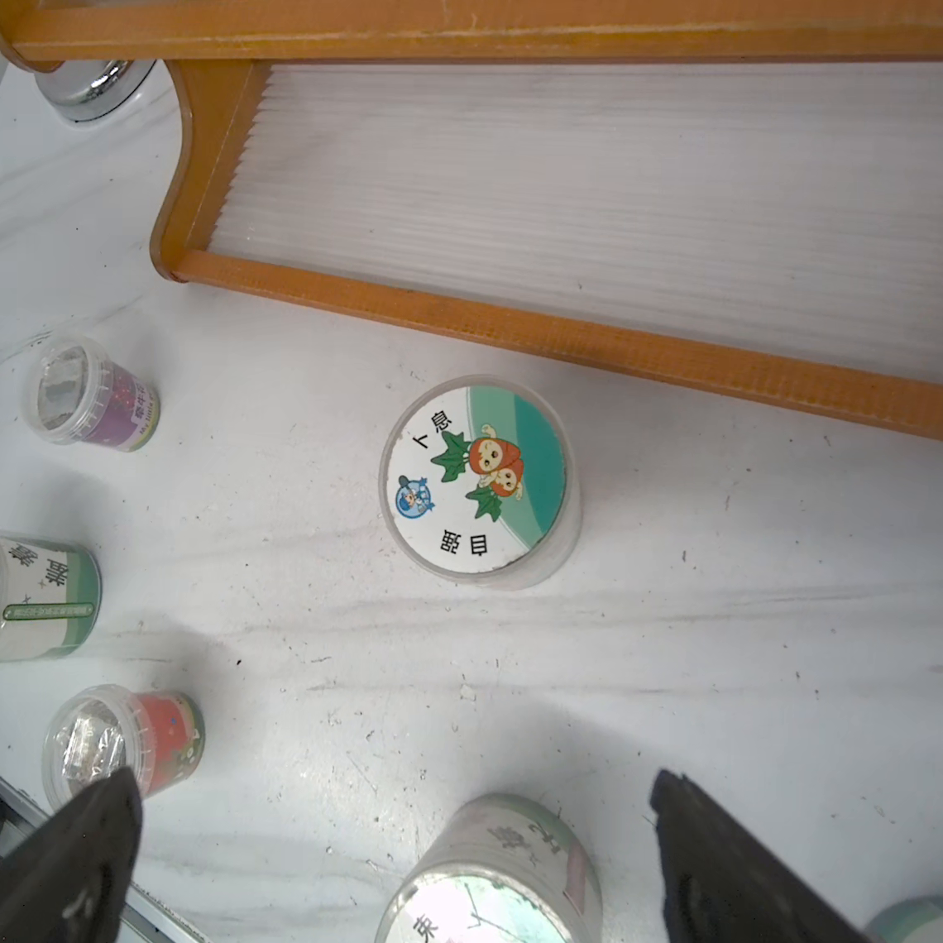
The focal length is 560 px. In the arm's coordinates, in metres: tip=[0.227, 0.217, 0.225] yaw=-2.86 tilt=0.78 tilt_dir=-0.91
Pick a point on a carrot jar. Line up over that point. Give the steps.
Carrot jar: at (479, 482)
Where the gripper would land: (534, 702)
Gap right in the image ≈ -0.008 m
Gap up in the image ≈ 0.087 m
Image right, in the arm's axes = (cos(yaw), sin(yaw)) = (cos(-2.86), sin(-2.86)) = (-0.961, -0.278)
Image up, in the arm's axes = (-sin(yaw), cos(yaw)) = (0.278, -0.961)
Move = gap right × image right + gap up × image up = -0.008 × (-0.961, -0.278) + 0.087 × (0.278, -0.961) = (0.032, -0.081) m
Goal = tip + move = (0.227, 0.217) + (0.032, -0.081) = (0.259, 0.136) m
Distance to move = √(0.032² + (-0.081)²) = 0.087 m
Already lined up (within 0.02 m)? 0.087 ≥ 0.02, so no
